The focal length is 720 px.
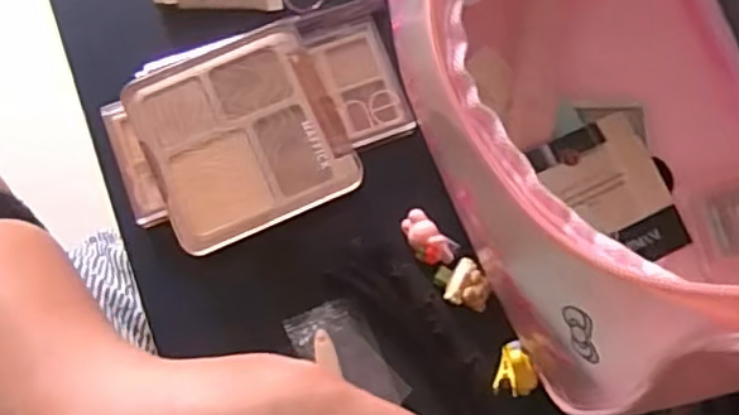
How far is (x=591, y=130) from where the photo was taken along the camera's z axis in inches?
12.46

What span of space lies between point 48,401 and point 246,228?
11.1cm

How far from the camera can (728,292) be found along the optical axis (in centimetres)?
18.5

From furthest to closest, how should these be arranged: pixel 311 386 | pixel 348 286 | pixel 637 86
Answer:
pixel 637 86, pixel 348 286, pixel 311 386

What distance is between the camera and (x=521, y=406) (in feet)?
0.96

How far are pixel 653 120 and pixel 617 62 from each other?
31mm

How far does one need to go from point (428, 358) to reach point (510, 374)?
0.03 meters

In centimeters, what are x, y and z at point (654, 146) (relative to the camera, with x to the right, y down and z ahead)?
(12.5, -2.6, 32.6)

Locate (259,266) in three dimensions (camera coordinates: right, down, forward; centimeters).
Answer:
(-5.3, 2.9, 34.6)

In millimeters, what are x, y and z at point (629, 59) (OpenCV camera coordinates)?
(117, -66, 336)

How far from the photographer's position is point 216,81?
0.31 metres

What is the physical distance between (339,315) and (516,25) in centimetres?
15.1

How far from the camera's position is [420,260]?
311 millimetres

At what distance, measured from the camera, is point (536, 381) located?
0.29m

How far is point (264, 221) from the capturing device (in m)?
0.29

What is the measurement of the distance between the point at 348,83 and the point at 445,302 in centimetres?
10.7

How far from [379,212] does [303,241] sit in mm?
39

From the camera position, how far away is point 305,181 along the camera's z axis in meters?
0.30

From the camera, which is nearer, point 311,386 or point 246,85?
point 311,386

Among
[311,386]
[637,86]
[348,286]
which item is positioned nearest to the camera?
[311,386]

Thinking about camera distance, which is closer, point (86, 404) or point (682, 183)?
point (86, 404)

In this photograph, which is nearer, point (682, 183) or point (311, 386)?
point (311, 386)

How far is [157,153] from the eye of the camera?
0.990 ft
